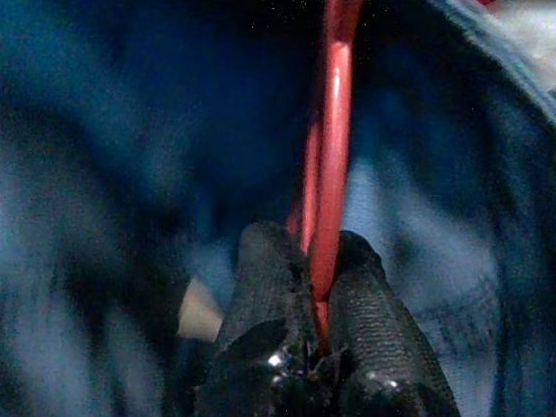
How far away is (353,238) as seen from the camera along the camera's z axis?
0.083 metres

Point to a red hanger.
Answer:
[331,150]

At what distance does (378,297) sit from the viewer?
67mm

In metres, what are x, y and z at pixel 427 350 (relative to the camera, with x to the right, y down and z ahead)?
(0.023, 0.022, 0.062)

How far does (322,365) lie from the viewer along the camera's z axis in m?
0.061

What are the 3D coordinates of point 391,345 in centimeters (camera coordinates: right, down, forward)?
(1.7, 2.1, 6.0)

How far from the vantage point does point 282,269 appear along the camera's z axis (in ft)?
0.231

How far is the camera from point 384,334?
61 millimetres

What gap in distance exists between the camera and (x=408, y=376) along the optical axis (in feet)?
0.184

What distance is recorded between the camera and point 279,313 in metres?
0.062

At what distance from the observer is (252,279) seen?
0.230 ft
